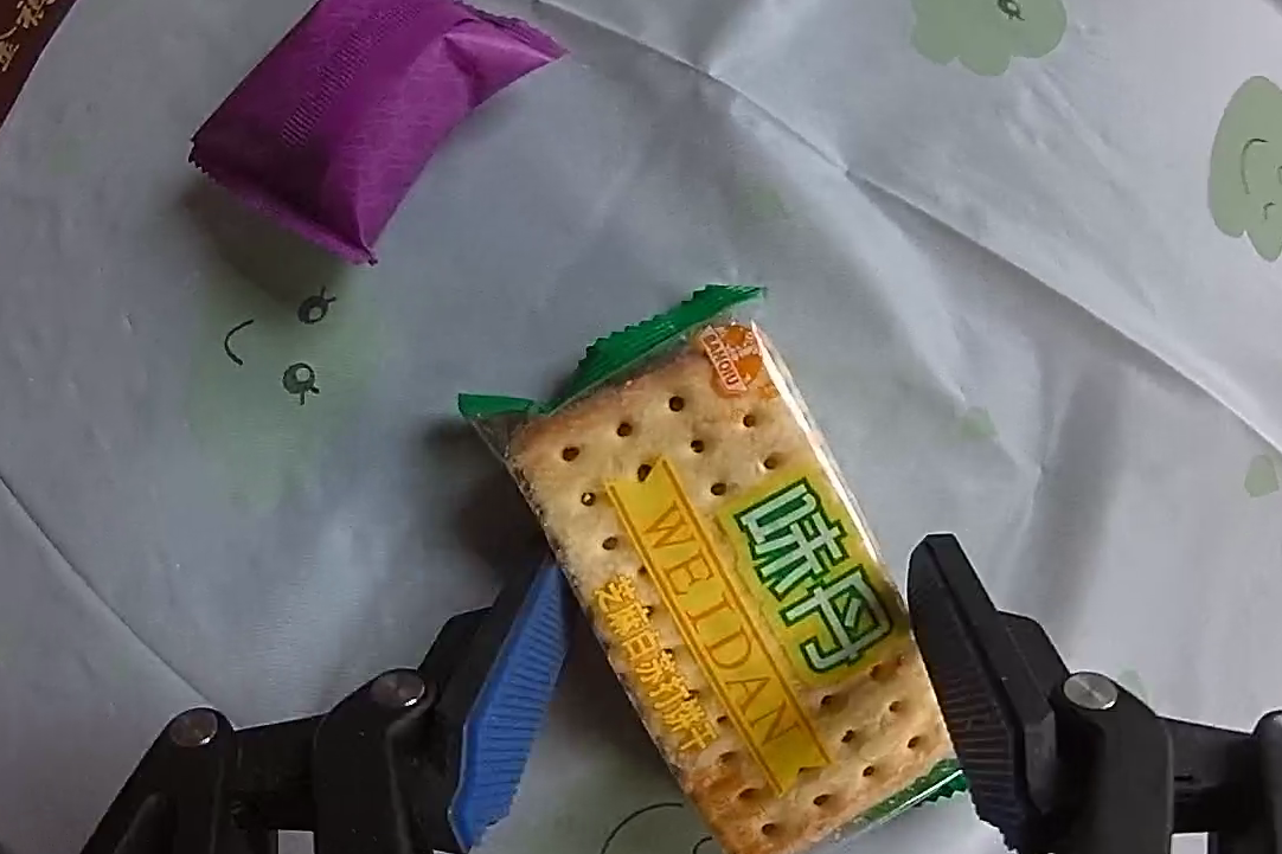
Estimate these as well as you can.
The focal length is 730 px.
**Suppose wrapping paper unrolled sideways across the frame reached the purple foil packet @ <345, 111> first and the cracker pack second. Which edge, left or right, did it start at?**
Left

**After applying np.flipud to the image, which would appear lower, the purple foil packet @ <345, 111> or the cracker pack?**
The purple foil packet

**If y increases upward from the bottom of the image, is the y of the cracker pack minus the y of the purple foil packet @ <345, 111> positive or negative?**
Negative

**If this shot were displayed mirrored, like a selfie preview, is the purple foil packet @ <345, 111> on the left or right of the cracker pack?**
Right

